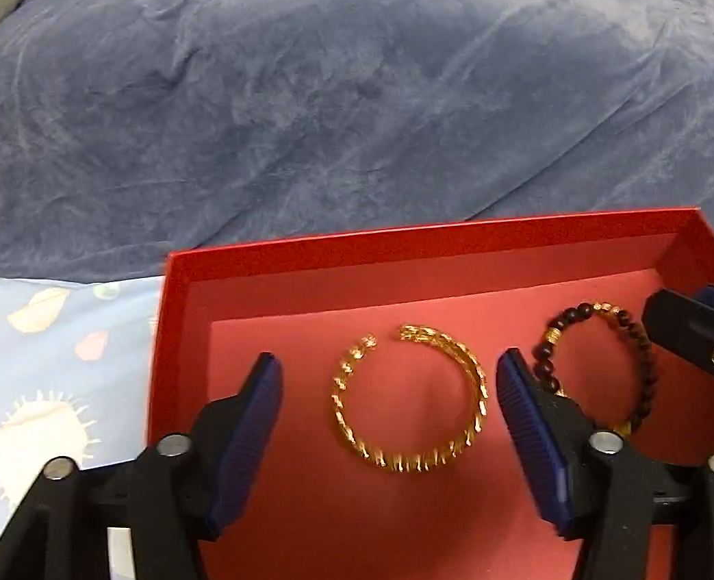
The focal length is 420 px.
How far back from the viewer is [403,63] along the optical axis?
0.476m

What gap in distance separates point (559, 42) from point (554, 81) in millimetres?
55

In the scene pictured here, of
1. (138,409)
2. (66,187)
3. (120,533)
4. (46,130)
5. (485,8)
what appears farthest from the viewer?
(66,187)

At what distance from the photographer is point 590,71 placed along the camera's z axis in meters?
0.453

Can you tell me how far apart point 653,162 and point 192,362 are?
0.673 meters

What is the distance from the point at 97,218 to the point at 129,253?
90 millimetres

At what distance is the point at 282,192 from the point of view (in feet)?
1.992

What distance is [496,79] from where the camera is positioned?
0.476 meters

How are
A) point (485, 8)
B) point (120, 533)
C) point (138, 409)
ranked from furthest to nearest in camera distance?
1. point (485, 8)
2. point (138, 409)
3. point (120, 533)

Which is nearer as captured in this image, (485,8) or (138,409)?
(138,409)

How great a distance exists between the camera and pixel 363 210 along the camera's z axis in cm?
60.7

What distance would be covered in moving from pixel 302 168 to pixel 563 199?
15.32 inches

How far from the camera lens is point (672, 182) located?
0.531 meters

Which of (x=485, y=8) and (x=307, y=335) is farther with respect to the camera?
(x=485, y=8)

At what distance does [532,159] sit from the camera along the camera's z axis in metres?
0.538

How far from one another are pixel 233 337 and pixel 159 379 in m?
0.053

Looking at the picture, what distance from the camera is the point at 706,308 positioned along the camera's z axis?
0.319 ft

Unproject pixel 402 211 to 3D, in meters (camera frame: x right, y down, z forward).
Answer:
(0.065, -0.113, 0.604)

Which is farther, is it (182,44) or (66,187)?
(66,187)

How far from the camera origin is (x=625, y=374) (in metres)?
0.163

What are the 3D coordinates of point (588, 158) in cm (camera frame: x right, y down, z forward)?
(33.9, -19.0, 53.5)

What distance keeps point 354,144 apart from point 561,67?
0.303 meters

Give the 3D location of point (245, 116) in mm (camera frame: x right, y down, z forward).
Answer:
(-156, -232, 531)
